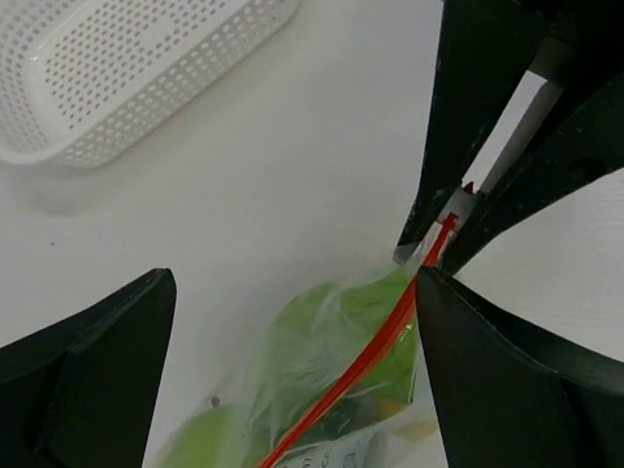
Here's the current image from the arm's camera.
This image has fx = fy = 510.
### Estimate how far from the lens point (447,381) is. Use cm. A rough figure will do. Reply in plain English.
The camera sees point (447,381) at a depth of 12 cm.

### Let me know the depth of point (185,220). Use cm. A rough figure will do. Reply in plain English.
The distance between the lens and point (185,220) is 47 cm.

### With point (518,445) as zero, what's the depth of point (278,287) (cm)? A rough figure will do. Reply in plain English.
Point (278,287) is more remote from the camera than point (518,445) by 35 cm.

